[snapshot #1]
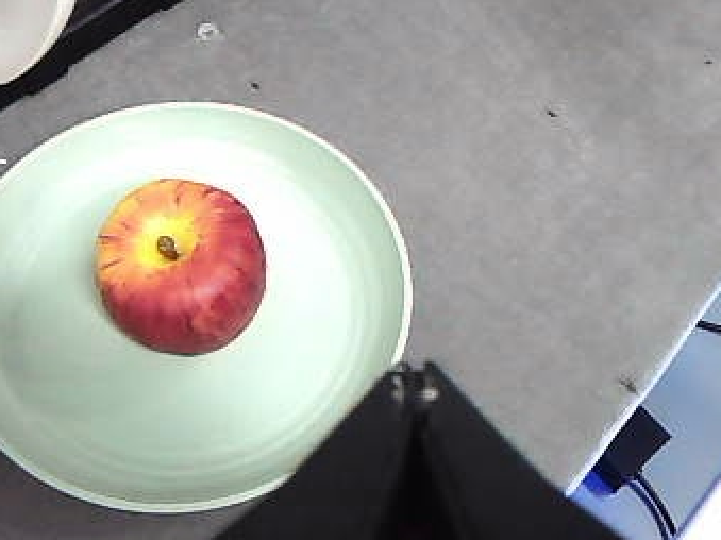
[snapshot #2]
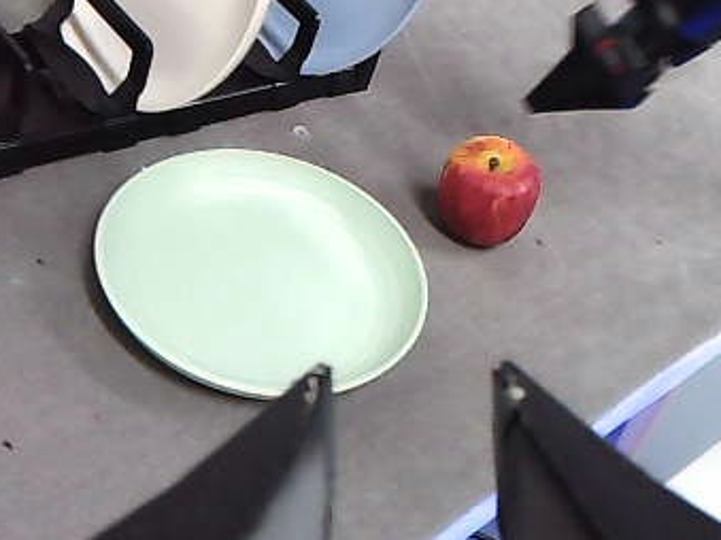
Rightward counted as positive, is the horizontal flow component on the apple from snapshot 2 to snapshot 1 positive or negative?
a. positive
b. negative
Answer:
b
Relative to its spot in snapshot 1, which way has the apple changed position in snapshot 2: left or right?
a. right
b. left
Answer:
a
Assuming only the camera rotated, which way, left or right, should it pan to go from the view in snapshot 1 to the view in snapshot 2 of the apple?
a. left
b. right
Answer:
a
